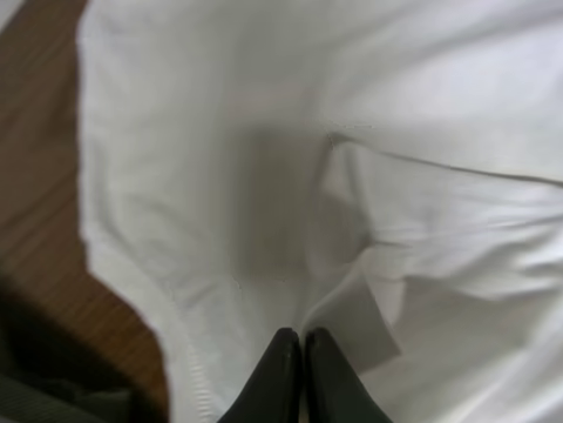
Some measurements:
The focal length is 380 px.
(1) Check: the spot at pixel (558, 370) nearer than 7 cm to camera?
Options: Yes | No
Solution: No
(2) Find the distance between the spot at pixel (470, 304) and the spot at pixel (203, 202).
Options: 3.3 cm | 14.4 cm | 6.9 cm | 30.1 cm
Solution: 14.4 cm
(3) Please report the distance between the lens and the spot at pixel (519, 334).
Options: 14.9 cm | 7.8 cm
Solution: 14.9 cm
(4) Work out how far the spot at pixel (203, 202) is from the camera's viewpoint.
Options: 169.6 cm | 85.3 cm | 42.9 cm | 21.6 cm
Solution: 21.6 cm
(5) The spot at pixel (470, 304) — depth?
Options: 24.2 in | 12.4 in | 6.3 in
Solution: 6.3 in
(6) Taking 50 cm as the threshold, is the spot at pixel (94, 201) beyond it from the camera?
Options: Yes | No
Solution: No
